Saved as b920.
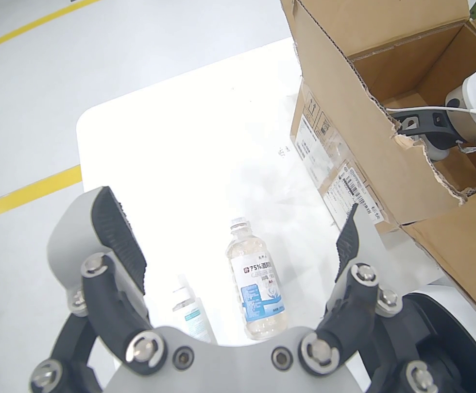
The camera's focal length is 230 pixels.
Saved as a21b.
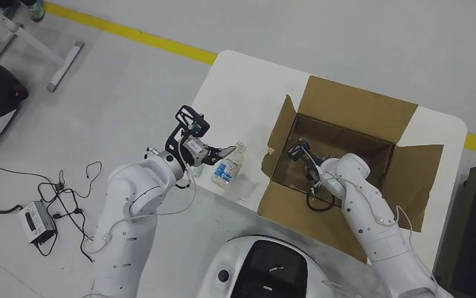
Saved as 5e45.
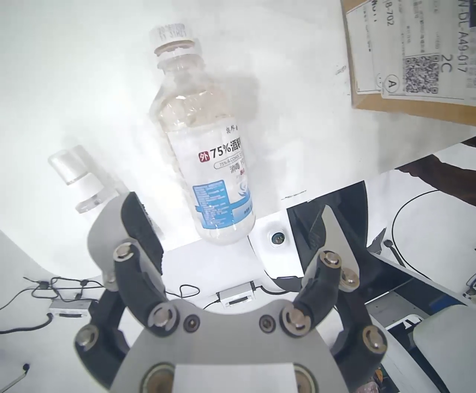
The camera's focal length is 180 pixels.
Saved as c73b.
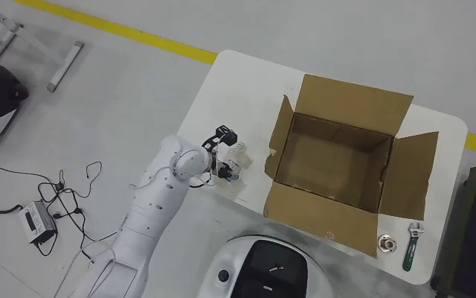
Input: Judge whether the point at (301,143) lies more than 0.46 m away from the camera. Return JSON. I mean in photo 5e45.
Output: {"answer": false}
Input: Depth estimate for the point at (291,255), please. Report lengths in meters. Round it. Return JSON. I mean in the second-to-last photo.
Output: {"answer_m": 0.68}
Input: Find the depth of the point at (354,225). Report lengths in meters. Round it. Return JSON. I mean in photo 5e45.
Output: {"answer_m": 0.72}
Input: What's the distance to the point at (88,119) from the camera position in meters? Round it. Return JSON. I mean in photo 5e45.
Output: {"answer_m": 0.16}
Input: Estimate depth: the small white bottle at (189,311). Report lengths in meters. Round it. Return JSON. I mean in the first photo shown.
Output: {"answer_m": 0.35}
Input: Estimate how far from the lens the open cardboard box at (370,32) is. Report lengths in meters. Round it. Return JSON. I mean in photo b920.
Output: {"answer_m": 0.32}
